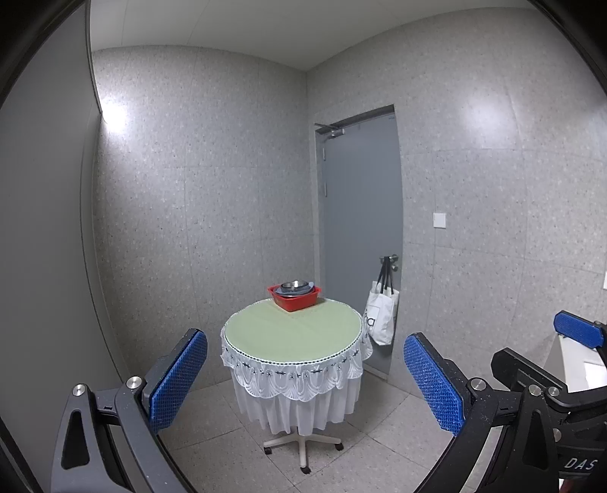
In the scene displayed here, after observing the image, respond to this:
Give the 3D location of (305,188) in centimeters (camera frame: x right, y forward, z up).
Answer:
(-1.4, 220.0, 64.4)

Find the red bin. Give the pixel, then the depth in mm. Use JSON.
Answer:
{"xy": [295, 300], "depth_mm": 1128}

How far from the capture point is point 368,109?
5.154 feet

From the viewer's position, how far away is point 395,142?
4.990 feet

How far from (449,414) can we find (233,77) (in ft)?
7.599

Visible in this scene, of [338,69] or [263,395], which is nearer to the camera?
[263,395]

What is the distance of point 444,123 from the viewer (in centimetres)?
114.2

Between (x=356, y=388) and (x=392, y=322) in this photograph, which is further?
(x=392, y=322)

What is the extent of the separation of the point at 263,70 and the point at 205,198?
54.95 inches

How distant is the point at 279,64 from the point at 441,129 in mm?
1731

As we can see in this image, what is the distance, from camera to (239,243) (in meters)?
1.830

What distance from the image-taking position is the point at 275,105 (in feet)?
6.131

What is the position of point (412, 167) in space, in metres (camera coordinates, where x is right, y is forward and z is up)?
(0.706, 1.409, 0.599)

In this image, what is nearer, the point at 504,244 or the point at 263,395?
the point at 263,395

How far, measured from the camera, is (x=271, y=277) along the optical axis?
204.5cm

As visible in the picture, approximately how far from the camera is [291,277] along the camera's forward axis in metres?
2.182

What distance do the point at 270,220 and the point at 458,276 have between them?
4.975ft

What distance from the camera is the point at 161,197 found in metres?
1.401
